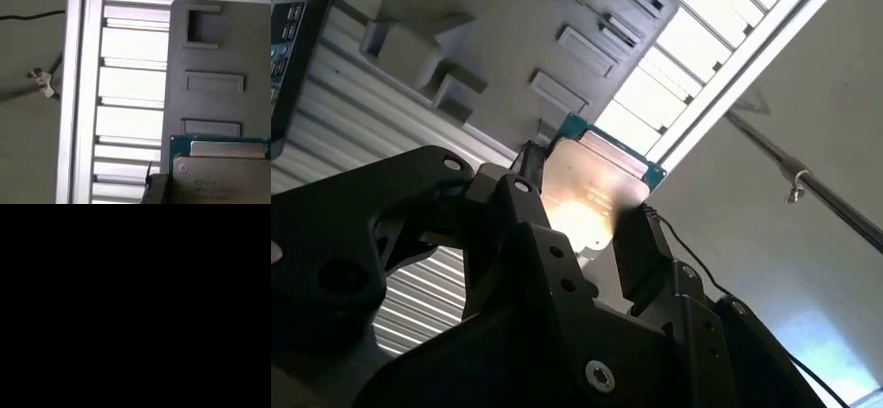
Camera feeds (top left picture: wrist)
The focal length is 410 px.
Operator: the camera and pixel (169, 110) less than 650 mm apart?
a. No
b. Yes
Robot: b. Yes
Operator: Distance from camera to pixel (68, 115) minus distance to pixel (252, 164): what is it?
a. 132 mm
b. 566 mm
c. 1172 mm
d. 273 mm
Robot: d. 273 mm
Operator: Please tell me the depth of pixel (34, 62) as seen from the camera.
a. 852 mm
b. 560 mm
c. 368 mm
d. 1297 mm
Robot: d. 1297 mm
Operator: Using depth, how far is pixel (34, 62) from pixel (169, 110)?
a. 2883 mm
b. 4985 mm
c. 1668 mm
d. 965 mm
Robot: d. 965 mm
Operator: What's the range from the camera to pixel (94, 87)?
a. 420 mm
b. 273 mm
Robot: a. 420 mm
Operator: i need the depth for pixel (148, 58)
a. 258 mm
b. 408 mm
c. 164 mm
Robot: b. 408 mm
